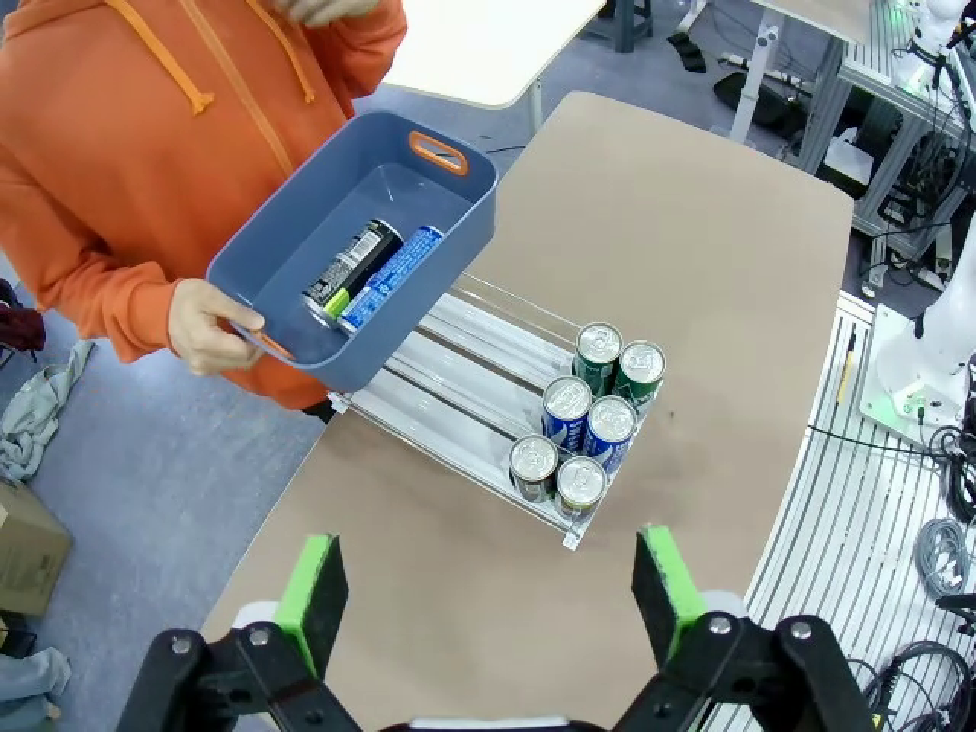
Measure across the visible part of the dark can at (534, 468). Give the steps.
Actual size ≈ 4.8 cm
Edges: (510, 468), (555, 468)
Size in the image = 555 - 510 = 45 px
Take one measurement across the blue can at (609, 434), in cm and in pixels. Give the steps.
Actual size ≈ 4.9 cm
Edges: (587, 426), (630, 442)
Size in the image = √((630 - 587)² + (442 - 426)²) = 46 px
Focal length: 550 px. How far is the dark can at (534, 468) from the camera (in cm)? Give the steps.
Distance from the camera = focal length × actual size / size in the image = 550 × 4.8 / 45 = 58.7 cm
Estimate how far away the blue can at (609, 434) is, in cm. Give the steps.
Distance from the camera = focal length × actual size / size in the image = 550 × 4.9 / 46 = 58.6 cm
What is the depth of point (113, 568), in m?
1.53
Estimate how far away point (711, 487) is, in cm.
65.7
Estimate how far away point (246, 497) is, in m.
1.63
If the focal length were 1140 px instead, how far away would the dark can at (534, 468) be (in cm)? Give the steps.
Distance from the camera = focal length × actual size / size in the image = 1140 × 4.8 / 45 = 121.6 cm
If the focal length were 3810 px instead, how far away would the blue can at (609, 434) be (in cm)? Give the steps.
Distance from the camera = focal length × actual size / size in the image = 3810 × 4.9 / 46 = 405.8 cm
